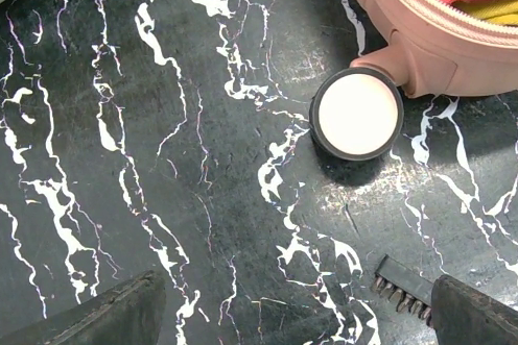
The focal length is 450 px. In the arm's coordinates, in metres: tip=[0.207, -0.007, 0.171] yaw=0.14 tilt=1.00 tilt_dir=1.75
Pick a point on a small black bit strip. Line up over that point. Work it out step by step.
Small black bit strip: at (401, 287)
Going straight down, the gripper lands at: (311, 282)
Gap right in the image ~ 0.058 m
Gap up in the image ~ -0.002 m
Image right, in the arm's axes = (cos(yaw), sin(yaw)) = (cos(0.14), sin(0.14)) = (0.990, 0.140)
Image up, in the arm's axes = (-sin(yaw), cos(yaw)) = (-0.140, 0.990)
Move = gap right * image right + gap up * image up = 0.058 * (0.990, 0.140) + (-0.002) * (-0.140, 0.990) = (0.058, 0.006) m
Goal = tip + move = (0.207, -0.007) + (0.058, 0.006) = (0.265, -0.001) m
Length of the move = sqrt(0.058**2 + 0.006**2) = 0.058 m
Lined up to begin with (within 0.02 m)? 0.058 >= 0.02, so no
